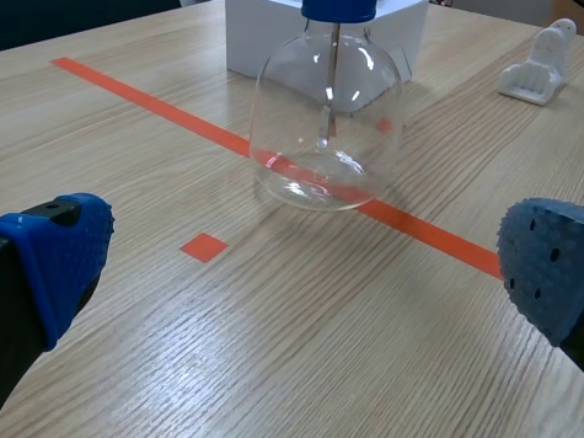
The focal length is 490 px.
How far back from the surface at [266, 340] is the surface at [231, 131] along the optical axis?
16.3 centimetres
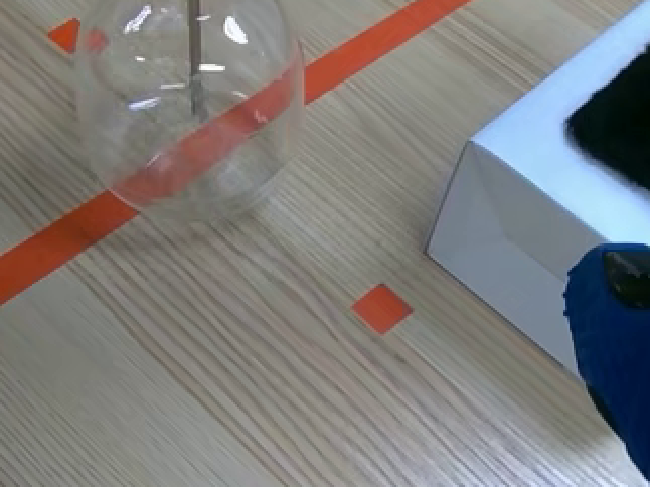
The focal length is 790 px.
How far back from the surface at [401, 413] is the surface at [383, 89] along the optical axis?
10.3 centimetres
